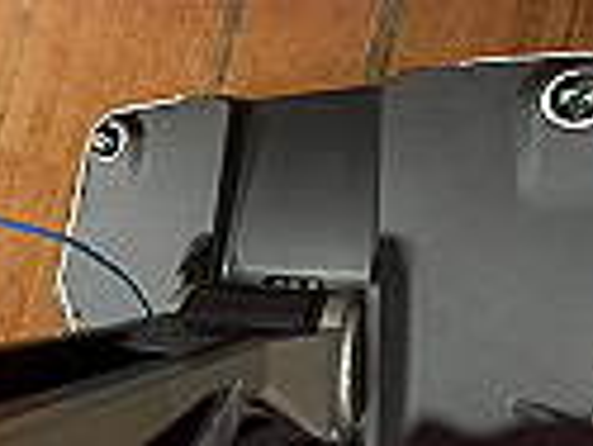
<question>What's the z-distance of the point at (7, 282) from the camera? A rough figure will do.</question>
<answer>about 106 centimeters</answer>
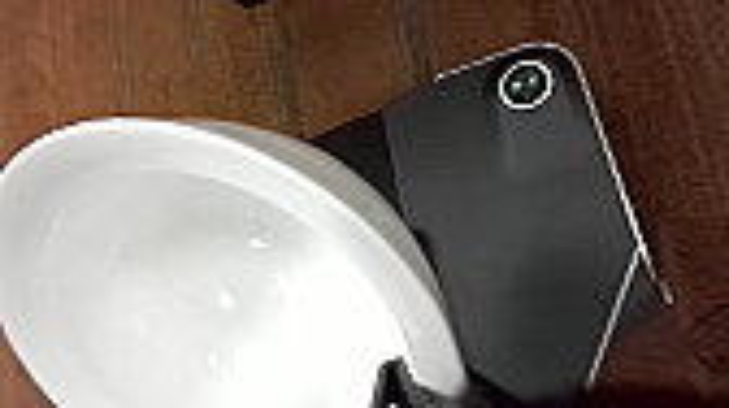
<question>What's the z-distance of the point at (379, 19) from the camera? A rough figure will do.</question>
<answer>about 82 centimeters</answer>
